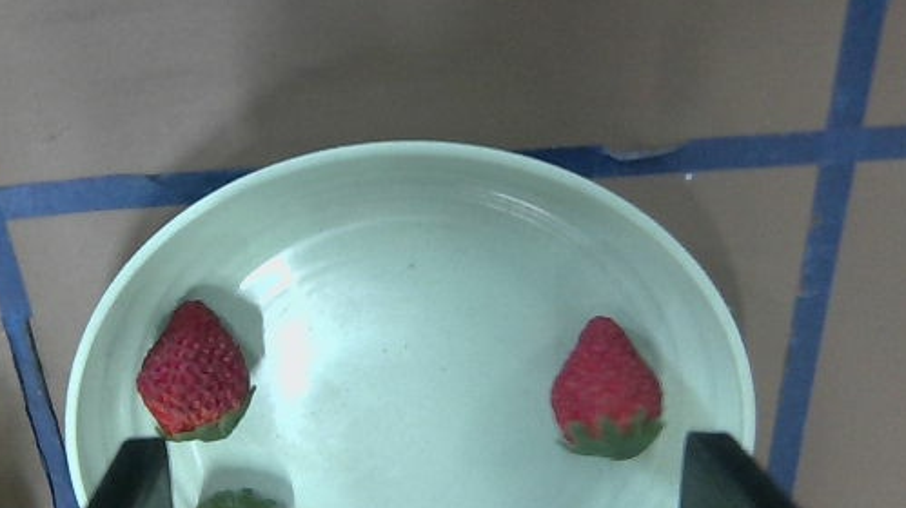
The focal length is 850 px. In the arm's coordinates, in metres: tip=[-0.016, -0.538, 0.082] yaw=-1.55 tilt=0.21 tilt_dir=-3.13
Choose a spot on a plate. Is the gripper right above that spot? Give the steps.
Plate: pixel (407, 289)
Going straight down, the gripper lands at: (410, 266)
Gap right in the image ≈ -0.001 m
Gap up in the image ≈ -0.007 m
Image right, in the arm's axes = (cos(yaw), sin(yaw)) = (cos(-1.55), sin(-1.55)) = (0.021, -1.000)
Image up, in the arm's axes = (-sin(yaw), cos(yaw)) = (1.000, 0.021)
Move = gap right × image right + gap up × image up = -0.001 × (0.021, -1.000) + (-0.007) × (1.000, 0.021) = (-0.007, 0.001) m
Target = tip + move = (-0.016, -0.538) + (-0.007, 0.001) = (-0.023, -0.537) m
Length of the move = √((-0.007)² + 0.001²) = 0.007 m
Lined up (within 0.02 m)? 0.007 < 0.02, so yes
